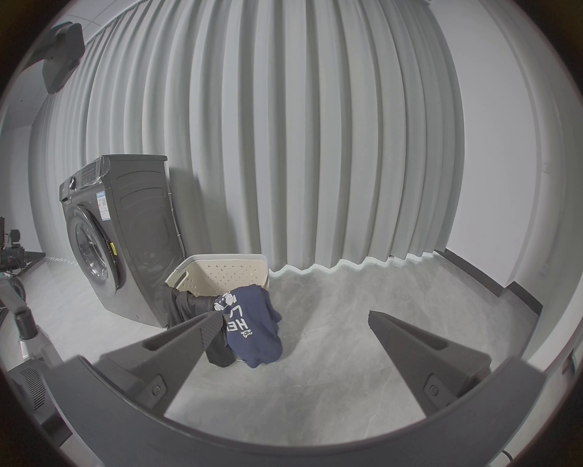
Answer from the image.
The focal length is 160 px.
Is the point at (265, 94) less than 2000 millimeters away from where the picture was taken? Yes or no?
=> Yes
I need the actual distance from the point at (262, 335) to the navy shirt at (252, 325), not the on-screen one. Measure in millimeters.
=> 57 millimeters
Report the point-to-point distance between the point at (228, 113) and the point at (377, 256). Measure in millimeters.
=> 1423 millimeters
